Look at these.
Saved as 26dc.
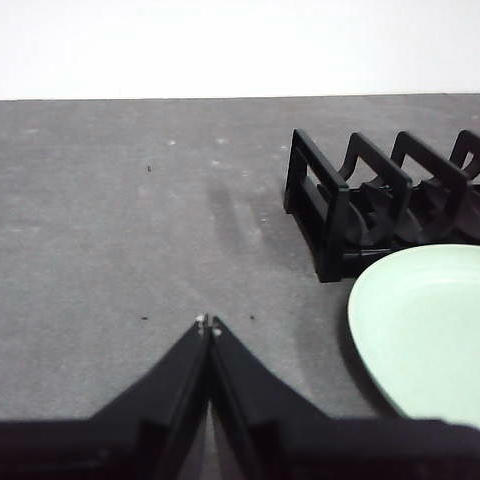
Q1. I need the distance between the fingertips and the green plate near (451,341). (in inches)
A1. 9.4 inches

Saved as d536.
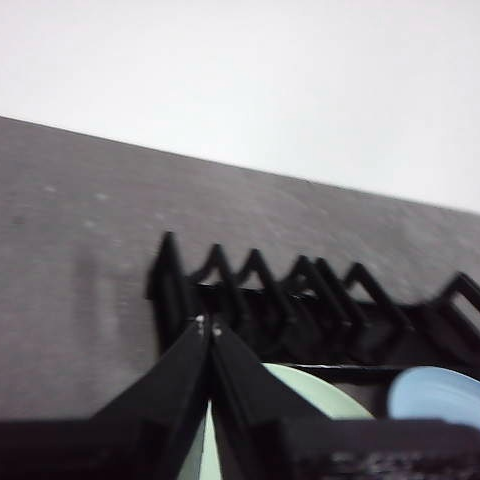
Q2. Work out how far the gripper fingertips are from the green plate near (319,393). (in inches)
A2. 12.8 inches

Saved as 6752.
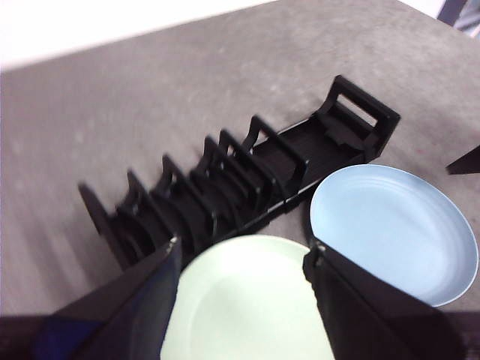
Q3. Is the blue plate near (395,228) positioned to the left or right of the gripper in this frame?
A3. right

